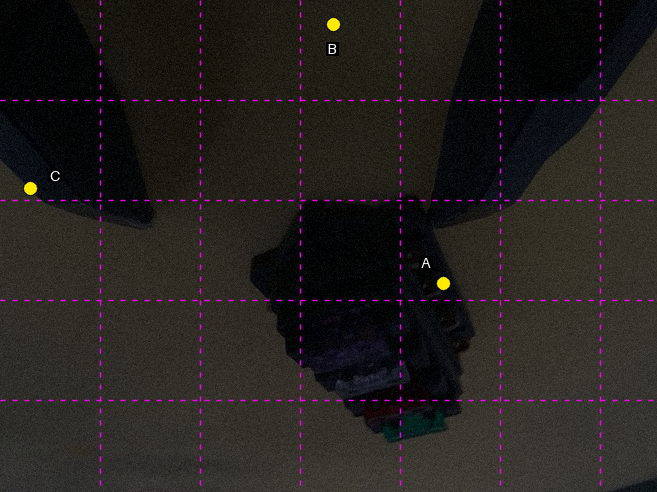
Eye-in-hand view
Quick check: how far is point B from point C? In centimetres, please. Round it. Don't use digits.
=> Six centimetres.
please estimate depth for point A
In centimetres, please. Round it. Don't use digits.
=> Twelve centimetres.
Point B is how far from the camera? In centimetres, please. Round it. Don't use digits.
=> Eight centimetres.
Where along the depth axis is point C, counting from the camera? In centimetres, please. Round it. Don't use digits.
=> Seven centimetres.
